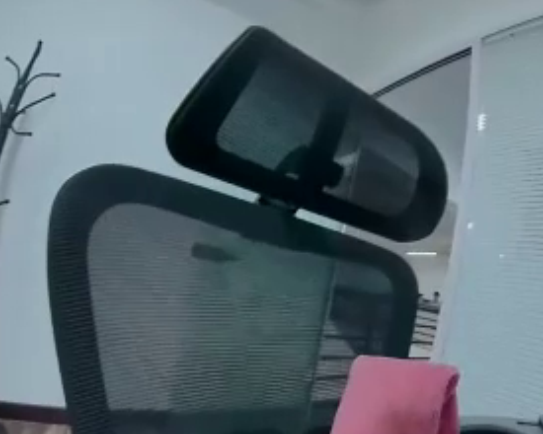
> How far from the camera would you say the folded pink cloth at pixel [399, 405] is in inches? Just the number.
4.6
> How far off is pixel [395, 103] from whoever took this picture in inches? Just the number.
74.8
> distance camera pixel [261, 30]
(Unit: inches) Just the number.
11.8
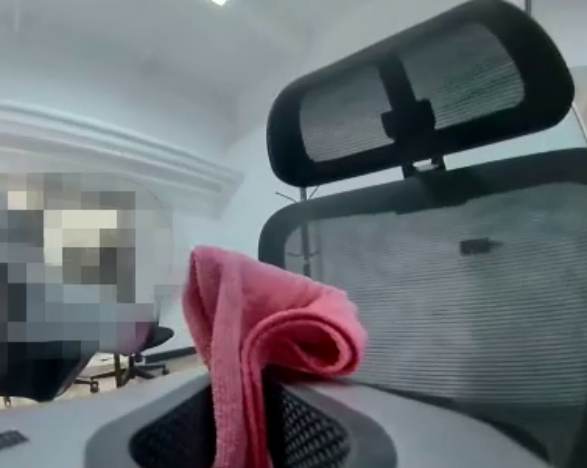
> How far from the camera would you say pixel [463, 261] is in inches? Just the number.
9.9
> How far off is the folded pink cloth at pixel [256, 361] from whoever took this picture in inches? Just the number.
3.2
> distance camera pixel [284, 397]
(Unit: inches) Just the number.
2.9
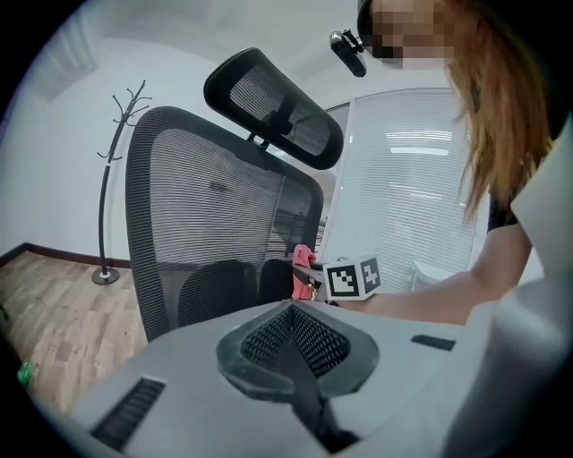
> How far from the camera would you say pixel [293, 256] is in inches? Just the number.
15.3
> How far off is the backrest at pixel [216, 233] from whoever took this picture in inches? Just the number.
9.4
> distance camera the cloth at pixel [302, 254]
(Unit: inches) Just the number.
13.4
